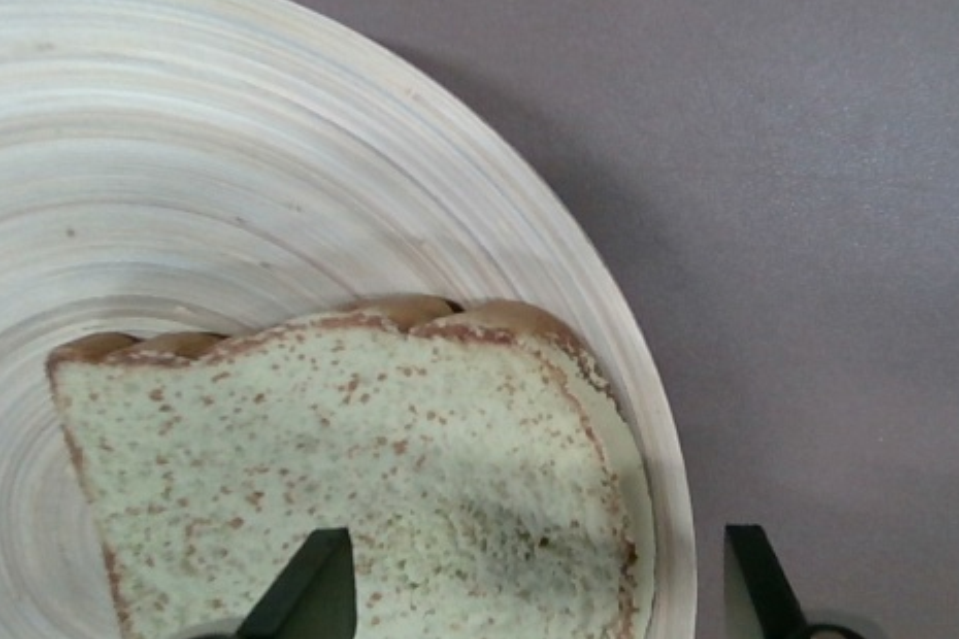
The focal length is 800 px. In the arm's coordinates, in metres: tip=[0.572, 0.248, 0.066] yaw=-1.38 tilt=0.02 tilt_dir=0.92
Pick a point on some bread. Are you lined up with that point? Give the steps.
Bread: at (465, 438)
Where the gripper would land: (543, 518)
Gap right in the image ≈ -0.018 m
Gap up in the image ≈ 0.018 m
Image right, in the arm's axes = (cos(yaw), sin(yaw)) = (cos(-1.38), sin(-1.38)) = (0.190, -0.982)
Image up, in the arm's axes = (-sin(yaw), cos(yaw)) = (0.982, 0.190)
Move = gap right * image right + gap up * image up = -0.018 * (0.190, -0.982) + 0.018 * (0.982, 0.190) = (0.014, 0.021) m
Goal = tip + move = (0.572, 0.248) + (0.014, 0.021) = (0.586, 0.269) m
Length of the move = sqrt(0.014^2 + 0.021^2) = 0.025 m
Lined up (within 0.02 m)? 0.025 >= 0.02, so no
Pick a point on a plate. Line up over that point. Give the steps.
Plate: at (166, 149)
Where the gripper would land: (543, 518)
Gap right in the image ≈ -0.093 m
Gap up in the image ≈ 0.085 m
Image right, in the arm's axes = (cos(yaw), sin(yaw)) = (cos(-1.38), sin(-1.38)) = (0.190, -0.982)
Image up, in the arm's axes = (-sin(yaw), cos(yaw)) = (0.982, 0.190)
Move = gap right * image right + gap up * image up = -0.093 * (0.190, -0.982) + 0.085 * (0.982, 0.190) = (0.066, 0.107) m
Goal = tip + move = (0.572, 0.248) + (0.066, 0.107) = (0.638, 0.355) m
Length of the move = sqrt(0.066^2 + 0.107^2) = 0.126 m
Lined up before the move (within 0.02 m)? 0.126 >= 0.02, so no
